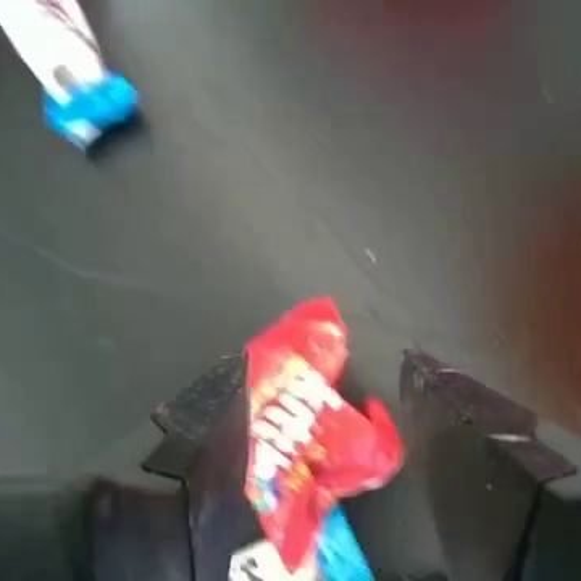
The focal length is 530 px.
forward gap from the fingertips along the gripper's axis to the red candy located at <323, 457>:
1.2 inches
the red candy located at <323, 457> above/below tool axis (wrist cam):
Down: 1.7 inches
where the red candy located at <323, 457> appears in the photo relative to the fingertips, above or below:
Below
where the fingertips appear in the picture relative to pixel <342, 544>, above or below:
Above
